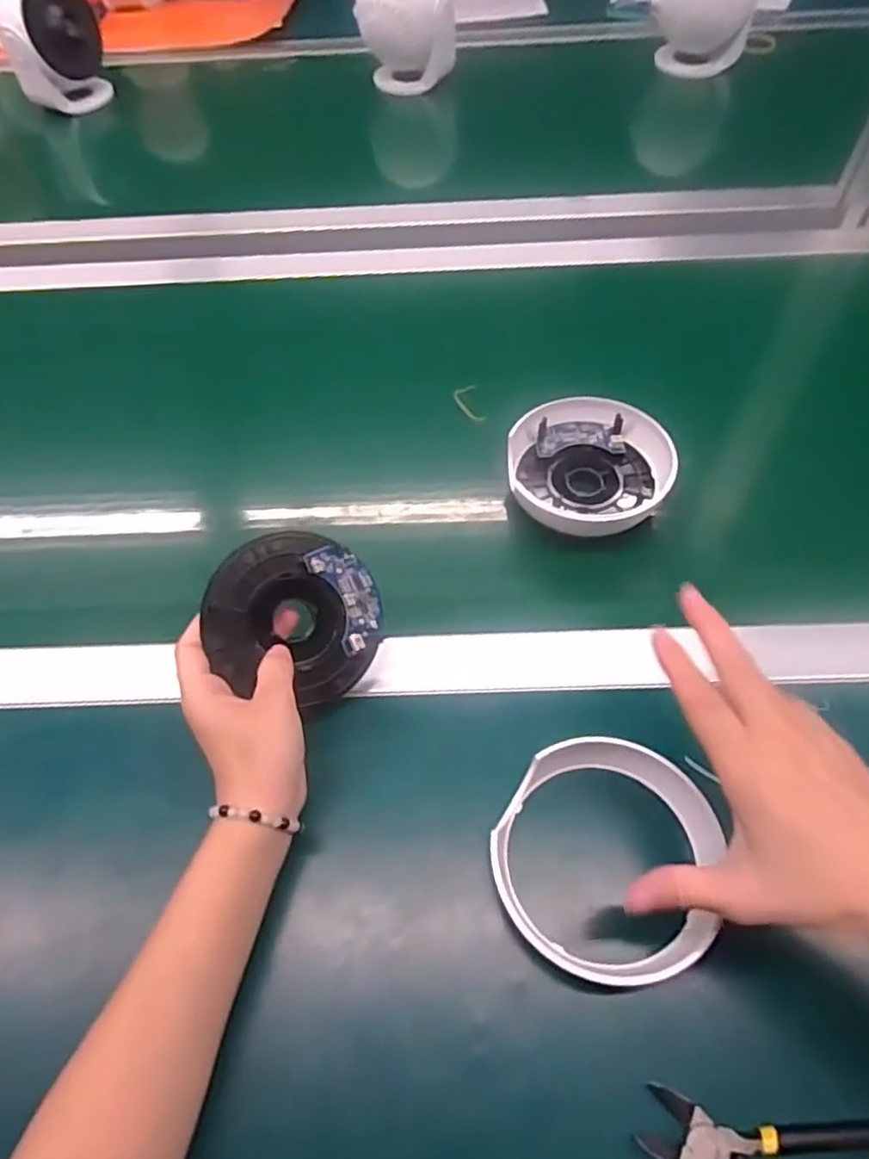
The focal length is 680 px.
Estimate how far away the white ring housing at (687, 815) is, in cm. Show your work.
Opposite edges: (610, 737), (611, 989)
Physical size ~ 13.2 cm
Size in the image = sqrt((611 - 610)**2 + (989 - 737)**2) = 252 px
Distance from the camera = focal length * physical size / size in the image = 680 * 13.2 / 252 = 35.6 cm
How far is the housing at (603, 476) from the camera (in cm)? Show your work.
Opposite edges: (507, 466), (678, 466)
Physical size ~ 12.6 cm
Size in the image = 678 - 507 = 171 px
Distance from the camera = focal length * physical size / size in the image = 680 * 12.6 / 171 = 50.1 cm
